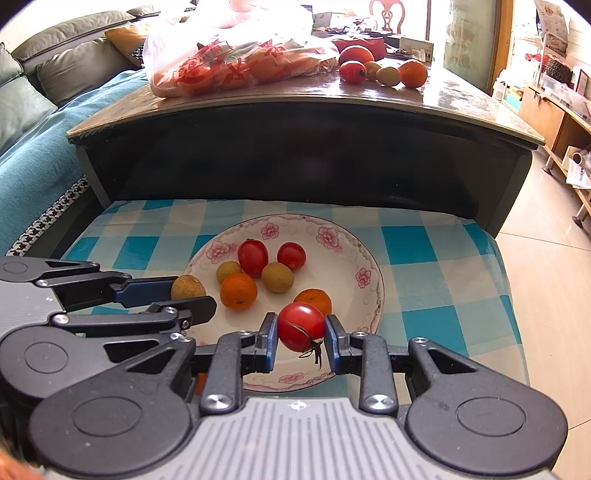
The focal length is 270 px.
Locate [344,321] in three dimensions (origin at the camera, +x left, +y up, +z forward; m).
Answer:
(-0.037, -0.054, 0.226)

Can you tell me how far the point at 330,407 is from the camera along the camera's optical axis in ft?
0.183

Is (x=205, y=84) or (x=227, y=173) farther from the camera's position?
(x=227, y=173)

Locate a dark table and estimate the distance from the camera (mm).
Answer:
[303, 148], 283 mm

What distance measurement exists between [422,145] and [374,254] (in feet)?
0.425

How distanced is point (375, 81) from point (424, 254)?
0.693 ft

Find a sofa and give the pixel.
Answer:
(33, 92)

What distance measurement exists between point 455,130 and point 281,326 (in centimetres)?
24.9

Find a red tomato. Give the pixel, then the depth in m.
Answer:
(301, 325), 0.133 m

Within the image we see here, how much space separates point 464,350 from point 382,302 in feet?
0.306

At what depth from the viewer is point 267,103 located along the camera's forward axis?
0.771 ft

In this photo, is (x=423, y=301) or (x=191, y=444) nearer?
(x=191, y=444)

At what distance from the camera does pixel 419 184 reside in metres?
0.294

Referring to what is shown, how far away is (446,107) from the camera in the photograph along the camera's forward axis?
0.697 feet

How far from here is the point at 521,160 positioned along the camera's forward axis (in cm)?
23.0

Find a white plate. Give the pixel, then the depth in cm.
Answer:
(355, 240), 25.6 cm

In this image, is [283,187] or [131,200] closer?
[283,187]

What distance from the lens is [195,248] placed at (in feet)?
1.013

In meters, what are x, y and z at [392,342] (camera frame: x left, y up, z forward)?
(-0.080, -0.074, 0.219)

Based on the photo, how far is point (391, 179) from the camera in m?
0.296

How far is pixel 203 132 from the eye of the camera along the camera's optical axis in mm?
280
